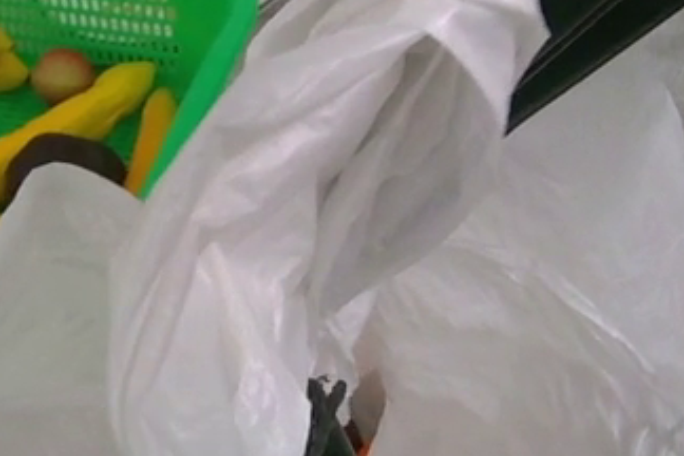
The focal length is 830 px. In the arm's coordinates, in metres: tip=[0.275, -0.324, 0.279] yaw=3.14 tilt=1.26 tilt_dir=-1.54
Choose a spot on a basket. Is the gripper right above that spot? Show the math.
Basket: at (100, 1)
Spot straight below the gripper: (277, 426)
Gap right in the picture ≈ -0.125 m
Gap up in the picture ≈ 0.373 m
Picture right, in the arm's axes = (cos(yaw), sin(yaw)) = (cos(3.14), sin(3.14)) = (-1.000, 0.002)
Picture up, in the arm's axes = (-sin(yaw), cos(yaw)) = (-0.002, -1.000)
Move = gap right × picture right + gap up × picture up = -0.125 × (-1.000, 0.002) + 0.373 × (-0.002, -1.000) = (0.124, -0.373) m
New position = tip + move = (0.275, -0.324) + (0.124, -0.373) = (0.399, -0.697) m
Length of the move = √(0.124² + (-0.373)²) = 0.393 m
Lined up (within 0.02 m)? 0.393 ≥ 0.02, so no
